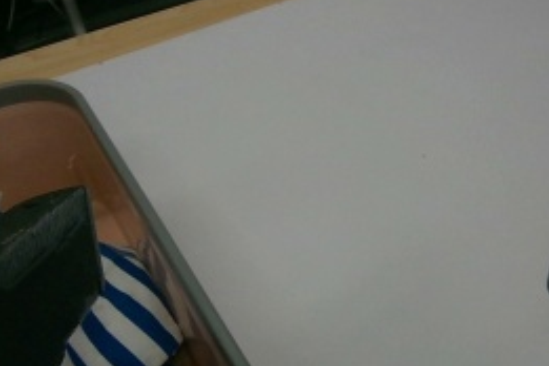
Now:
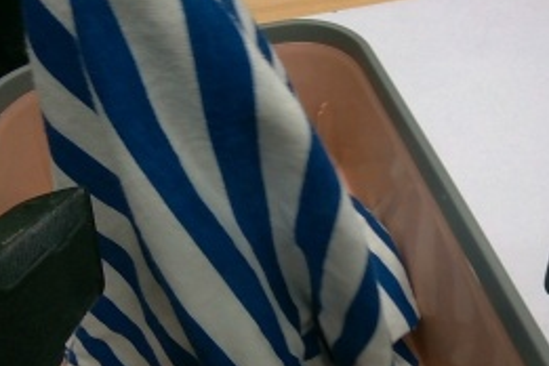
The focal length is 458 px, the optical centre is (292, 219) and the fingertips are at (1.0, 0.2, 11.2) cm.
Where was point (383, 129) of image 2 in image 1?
[114, 172]
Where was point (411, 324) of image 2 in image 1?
[169, 351]
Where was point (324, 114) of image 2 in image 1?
[75, 167]
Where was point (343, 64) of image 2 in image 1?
[73, 117]
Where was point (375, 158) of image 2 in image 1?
[122, 201]
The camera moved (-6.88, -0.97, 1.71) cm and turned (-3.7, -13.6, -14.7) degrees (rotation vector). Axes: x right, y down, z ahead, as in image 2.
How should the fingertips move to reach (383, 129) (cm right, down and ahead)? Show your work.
Match in image 1: (114, 172)
Lens distortion: small
Without the rotation = (114, 172) rotated by (3.7, 13.6, 14.7) degrees = (248, 117)
Shift in x = 248 - 383 = -135 px
Pixels from centre = 248 - 292 = -44 px
Depth = (focal length * move right - pixels from centre * move ahead) / shift = (458 * (-6.88) - (-44) * 1.71) / (-135) = (-3151.04 - (-75.24)) / (-135) = -3075.8 / (-135) = 22.8 cm
Right of the camera = (x - centre x) * depth / focal length = (383 - 292) * 22.8 / 458 = 4.5 cm
Down from the camera = (y - centre y) * depth / focal length = (129 - 219) * 22.8 / 458 = -4.5 cm
Offset = (right, down, depth) - fingertips = (4.5, -4.5, 22.8) - (1.0, 0.2, 11.2) = (3.5, -4.7, 11.6) cm
Would the fingertips close on that exact spot? no
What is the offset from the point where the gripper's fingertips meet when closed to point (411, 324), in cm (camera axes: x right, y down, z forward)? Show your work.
Match in image 1: (169, 351)
Lens distortion: small
Without the rotation = (169, 351) rotated by (3.7, 13.6, 14.7) degrees = (257, 295)
Shift in x = 257 - 411 = -154 px
Pixels from centre = 257 - 292 = -35 px
Depth = (focal length * move right - pixels from centre * move ahead) / shift = (458 * (-6.88) - (-35) * 1.71) / (-154) = (-3151.04 - (-59.85)) / (-154) = -3091.19 / (-154) = 20.1 cm
Right of the camera = (x - centre x) * depth / focal length = (411 - 292) * 20.1 / 458 = 5.2 cm
Down from the camera = (y - centre y) * depth / focal length = (324 - 219) * 20.1 / 458 = 4.6 cm
Offset = (right, down, depth) - fingertips = (5.2, 4.6, 20.1) - (1.0, 0.2, 11.2) = (4.2, 4.4, 8.9) cm
Would the fingertips close on that exact spot? no
